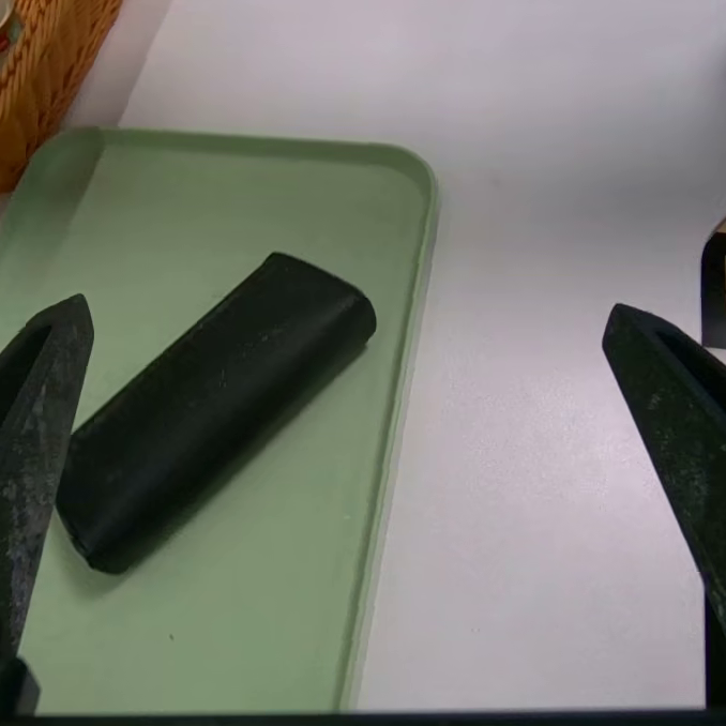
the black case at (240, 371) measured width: 6.5 cm.
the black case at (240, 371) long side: 17.3 cm.
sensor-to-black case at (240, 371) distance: 33.2 cm.
